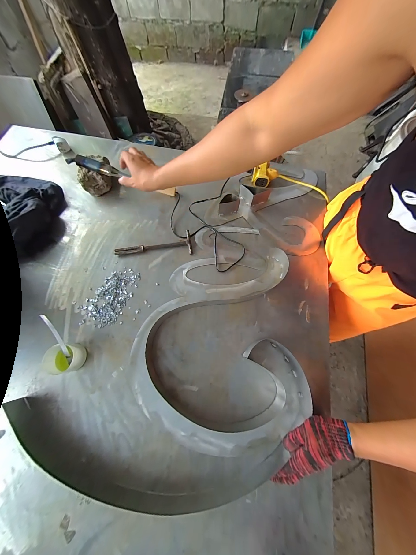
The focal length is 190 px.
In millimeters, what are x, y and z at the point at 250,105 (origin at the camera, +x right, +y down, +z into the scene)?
(68, -270, 295)

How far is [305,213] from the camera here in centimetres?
62.4

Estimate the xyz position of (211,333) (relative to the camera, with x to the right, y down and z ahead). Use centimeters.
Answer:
(0.8, 14.4, 48.6)

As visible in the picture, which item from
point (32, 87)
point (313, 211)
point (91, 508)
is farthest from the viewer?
point (32, 87)

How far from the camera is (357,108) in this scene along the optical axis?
0.212 m

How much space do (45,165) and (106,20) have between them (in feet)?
3.005

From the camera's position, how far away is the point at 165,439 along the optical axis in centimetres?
40.3

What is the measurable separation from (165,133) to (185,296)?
1.761 metres

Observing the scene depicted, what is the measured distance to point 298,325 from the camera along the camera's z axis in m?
0.494

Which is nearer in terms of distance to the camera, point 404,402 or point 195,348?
point 195,348

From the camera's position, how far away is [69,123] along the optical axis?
4.113ft

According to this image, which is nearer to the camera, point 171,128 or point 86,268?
point 86,268

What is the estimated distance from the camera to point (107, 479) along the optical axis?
14.94 inches

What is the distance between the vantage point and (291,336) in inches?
18.92

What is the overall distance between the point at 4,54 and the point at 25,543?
231.0cm

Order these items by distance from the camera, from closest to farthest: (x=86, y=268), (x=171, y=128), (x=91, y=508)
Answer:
(x=91, y=508) → (x=86, y=268) → (x=171, y=128)

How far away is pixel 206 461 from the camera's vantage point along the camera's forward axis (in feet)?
1.286

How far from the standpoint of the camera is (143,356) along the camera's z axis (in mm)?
455

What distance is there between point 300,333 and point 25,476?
2.253 feet

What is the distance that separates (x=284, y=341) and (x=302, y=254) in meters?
0.264

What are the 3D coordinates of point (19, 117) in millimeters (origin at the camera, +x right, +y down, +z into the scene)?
(-1152, -982, 1147)

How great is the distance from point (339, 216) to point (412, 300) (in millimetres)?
253

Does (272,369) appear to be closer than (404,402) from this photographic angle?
Yes
